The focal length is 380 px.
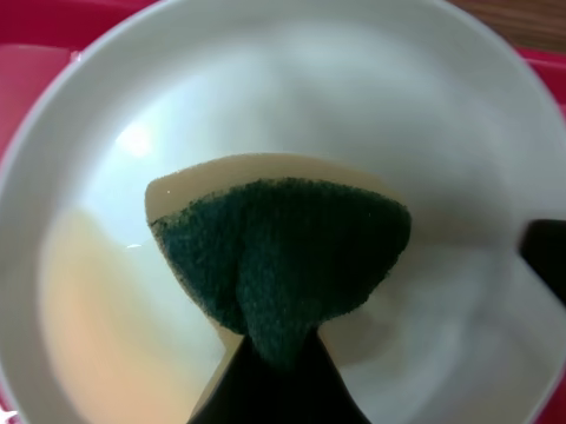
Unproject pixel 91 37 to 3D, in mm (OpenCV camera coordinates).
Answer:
(-58, -53, 116)

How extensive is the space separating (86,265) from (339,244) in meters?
0.10

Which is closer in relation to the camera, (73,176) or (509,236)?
(73,176)

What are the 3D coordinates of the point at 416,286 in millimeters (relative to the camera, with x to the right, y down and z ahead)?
(55, 31, 157)

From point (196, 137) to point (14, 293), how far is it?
0.08m

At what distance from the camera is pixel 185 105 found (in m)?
0.13

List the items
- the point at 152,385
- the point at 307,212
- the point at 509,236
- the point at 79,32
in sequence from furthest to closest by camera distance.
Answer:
1. the point at 509,236
2. the point at 152,385
3. the point at 79,32
4. the point at 307,212

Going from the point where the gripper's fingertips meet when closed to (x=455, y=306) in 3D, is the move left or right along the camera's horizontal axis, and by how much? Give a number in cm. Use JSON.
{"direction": "right", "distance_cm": 7.3}

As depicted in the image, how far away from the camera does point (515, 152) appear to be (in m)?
0.15

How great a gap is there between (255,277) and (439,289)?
115mm

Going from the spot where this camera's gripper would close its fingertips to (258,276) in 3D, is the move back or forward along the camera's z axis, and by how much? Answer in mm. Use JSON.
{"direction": "back", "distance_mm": 25}

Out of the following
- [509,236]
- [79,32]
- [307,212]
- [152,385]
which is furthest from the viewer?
[509,236]

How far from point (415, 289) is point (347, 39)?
0.330 feet

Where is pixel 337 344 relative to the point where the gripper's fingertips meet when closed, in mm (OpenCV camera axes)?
(22, 18, 55)

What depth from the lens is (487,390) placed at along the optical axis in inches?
6.09

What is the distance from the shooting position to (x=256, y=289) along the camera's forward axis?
0.230 feet

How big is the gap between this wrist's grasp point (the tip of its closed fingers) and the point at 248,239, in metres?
0.04

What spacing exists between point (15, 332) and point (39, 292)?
0.01m

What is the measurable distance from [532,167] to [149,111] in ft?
0.49

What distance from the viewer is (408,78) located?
0.471ft

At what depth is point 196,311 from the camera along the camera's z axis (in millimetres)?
138

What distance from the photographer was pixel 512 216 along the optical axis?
0.16 metres

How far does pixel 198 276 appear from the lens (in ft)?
0.23

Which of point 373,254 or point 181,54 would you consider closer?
point 373,254

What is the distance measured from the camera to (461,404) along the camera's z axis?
15.6 centimetres

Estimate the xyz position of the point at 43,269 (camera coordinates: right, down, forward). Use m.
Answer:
(-0.078, 0.019, 0.124)

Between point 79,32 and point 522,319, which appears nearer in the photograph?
point 79,32
